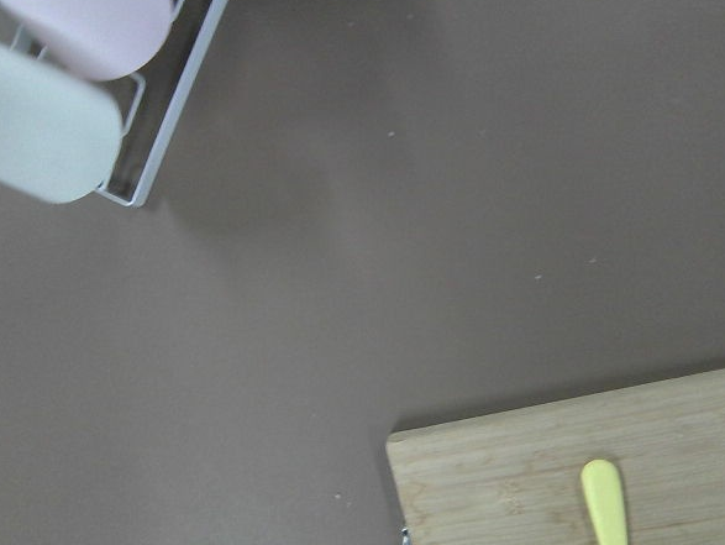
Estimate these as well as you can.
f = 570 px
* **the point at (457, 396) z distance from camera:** 15.1 inches
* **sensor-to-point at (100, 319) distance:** 16.8 inches
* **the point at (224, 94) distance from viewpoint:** 15.8 inches
